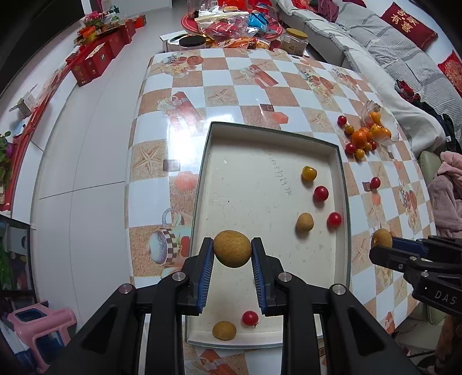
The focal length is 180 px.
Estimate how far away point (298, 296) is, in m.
0.064
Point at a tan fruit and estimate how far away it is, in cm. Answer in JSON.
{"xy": [381, 237], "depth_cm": 12.3}
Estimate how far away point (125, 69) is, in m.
1.106
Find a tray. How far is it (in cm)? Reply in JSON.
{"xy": [252, 191], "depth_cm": 24.4}
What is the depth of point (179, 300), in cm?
6.8
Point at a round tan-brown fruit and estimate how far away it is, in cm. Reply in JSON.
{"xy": [231, 246], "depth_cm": 10.8}
